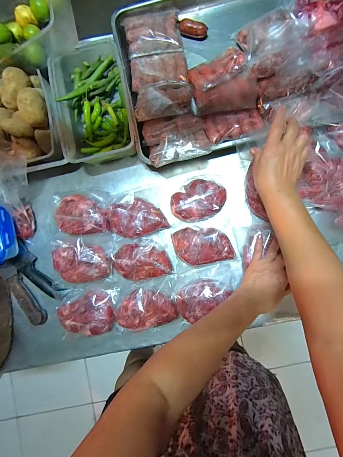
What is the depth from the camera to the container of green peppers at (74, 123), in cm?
55.6
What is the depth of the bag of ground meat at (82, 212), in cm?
56.6
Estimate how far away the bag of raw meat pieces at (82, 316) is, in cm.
54.5
